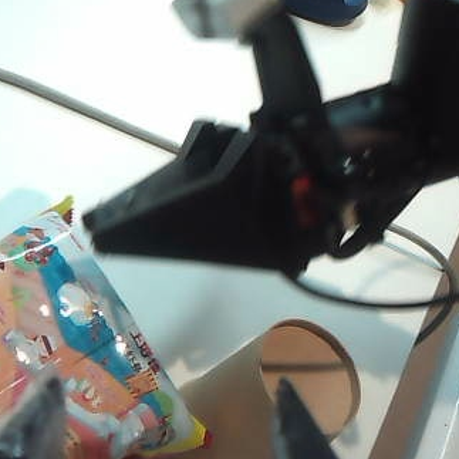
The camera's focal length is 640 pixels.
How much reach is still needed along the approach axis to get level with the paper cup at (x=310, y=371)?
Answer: 146 mm
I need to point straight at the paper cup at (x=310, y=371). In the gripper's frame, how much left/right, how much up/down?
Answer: 45 mm right, 157 mm down
